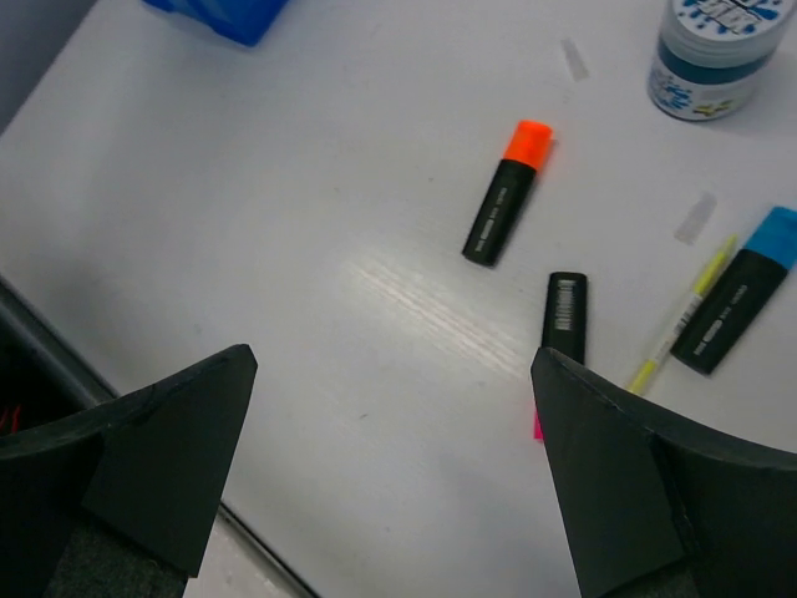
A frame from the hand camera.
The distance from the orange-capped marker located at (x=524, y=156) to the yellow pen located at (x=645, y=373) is 16 centimetres.
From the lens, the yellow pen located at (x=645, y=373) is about 29 centimetres away.
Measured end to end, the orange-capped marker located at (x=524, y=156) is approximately 11 centimetres.
